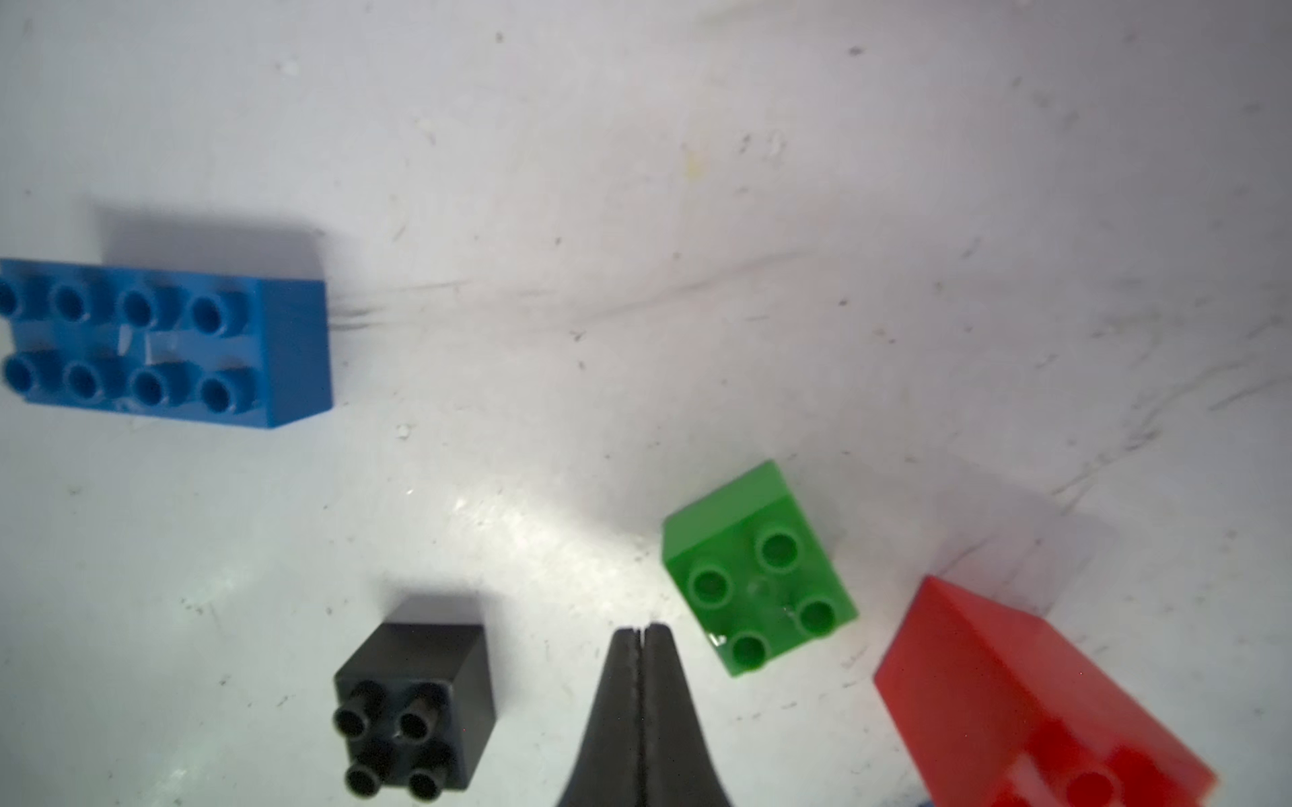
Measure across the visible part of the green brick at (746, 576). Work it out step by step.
Real size: about 3.1 cm
Opposite edges: (690, 608), (816, 537)
Apparent size = sqrt((816 - 690)^2 + (608 - 537)^2) = 145 px
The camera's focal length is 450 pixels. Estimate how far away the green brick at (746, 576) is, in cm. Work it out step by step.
Distance from the camera = focal length * real size / apparent size = 450 * 3.1 / 145 = 9.6 cm
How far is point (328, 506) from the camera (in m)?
0.126
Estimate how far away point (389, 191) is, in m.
0.109
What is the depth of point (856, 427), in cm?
11.0
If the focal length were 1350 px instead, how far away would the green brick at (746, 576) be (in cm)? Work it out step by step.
Distance from the camera = focal length * real size / apparent size = 1350 * 3.1 / 145 = 28.9 cm
